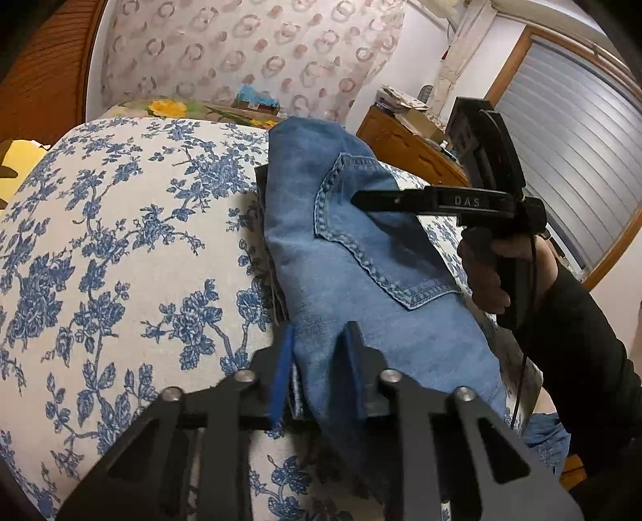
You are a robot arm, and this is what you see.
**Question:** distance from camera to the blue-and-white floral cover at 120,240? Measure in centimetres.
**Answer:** Somewhere near 12.7 cm.

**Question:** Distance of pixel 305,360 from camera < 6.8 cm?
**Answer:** no

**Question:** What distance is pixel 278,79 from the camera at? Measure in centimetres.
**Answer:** Looks like 149.8 cm.

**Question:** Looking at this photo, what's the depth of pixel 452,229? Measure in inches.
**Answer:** Approximately 15.1 in.

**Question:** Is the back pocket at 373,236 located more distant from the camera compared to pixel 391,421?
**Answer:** yes

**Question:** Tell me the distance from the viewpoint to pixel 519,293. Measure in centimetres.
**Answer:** About 17.1 cm.

